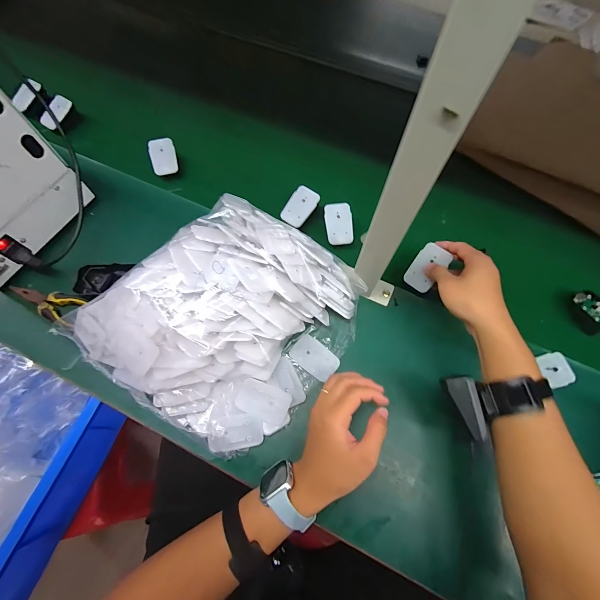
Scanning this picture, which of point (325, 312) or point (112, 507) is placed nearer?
point (325, 312)

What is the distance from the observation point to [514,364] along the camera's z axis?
0.318 metres

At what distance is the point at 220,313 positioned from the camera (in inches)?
14.23

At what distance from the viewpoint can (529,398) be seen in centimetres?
30.1

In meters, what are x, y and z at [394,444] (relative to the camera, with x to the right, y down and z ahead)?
(0.126, 0.193, 0.402)

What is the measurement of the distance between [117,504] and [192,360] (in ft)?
1.535

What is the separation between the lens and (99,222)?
0.545 meters

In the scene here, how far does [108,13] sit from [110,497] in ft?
5.433

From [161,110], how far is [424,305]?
5.599 ft

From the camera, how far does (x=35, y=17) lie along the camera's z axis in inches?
38.05

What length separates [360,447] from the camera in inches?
12.53

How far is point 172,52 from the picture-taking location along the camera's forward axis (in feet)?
4.650

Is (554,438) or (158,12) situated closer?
(554,438)

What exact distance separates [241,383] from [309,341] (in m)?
0.115

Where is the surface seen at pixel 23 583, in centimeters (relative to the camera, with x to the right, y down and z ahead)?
(-48.2, 49.4, 52.4)

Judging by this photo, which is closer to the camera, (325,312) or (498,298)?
(498,298)

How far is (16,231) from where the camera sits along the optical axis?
441 mm

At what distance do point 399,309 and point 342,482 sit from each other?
25.6 centimetres

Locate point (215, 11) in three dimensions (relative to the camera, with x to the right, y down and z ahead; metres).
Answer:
(-0.372, -1.274, 1.327)

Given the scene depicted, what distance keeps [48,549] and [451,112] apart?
0.880m

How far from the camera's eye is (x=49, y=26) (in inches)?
40.04

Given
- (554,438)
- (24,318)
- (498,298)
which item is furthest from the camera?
(24,318)

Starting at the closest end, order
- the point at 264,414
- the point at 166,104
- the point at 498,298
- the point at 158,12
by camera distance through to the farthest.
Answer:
the point at 498,298 < the point at 264,414 < the point at 158,12 < the point at 166,104
